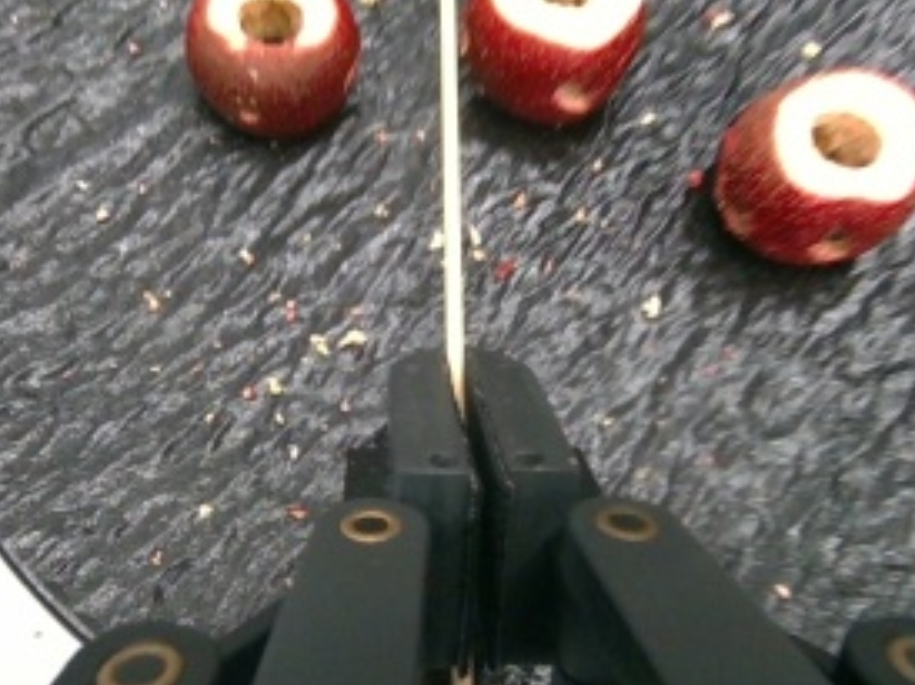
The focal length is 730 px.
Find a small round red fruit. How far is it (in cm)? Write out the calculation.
Location: (272, 28)
Endpoints: (188, 51), (358, 51)
Size in the image = 358 - 188 = 170 px
Real size ≈ 2.9 cm
Depth = focal length * real size / size in the image = 730 * 2.9 / 170 = 12.5 cm
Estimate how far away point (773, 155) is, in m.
0.111
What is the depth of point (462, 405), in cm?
9.4
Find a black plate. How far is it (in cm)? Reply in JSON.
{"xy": [836, 409], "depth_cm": 11.6}
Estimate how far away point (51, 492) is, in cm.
10.5
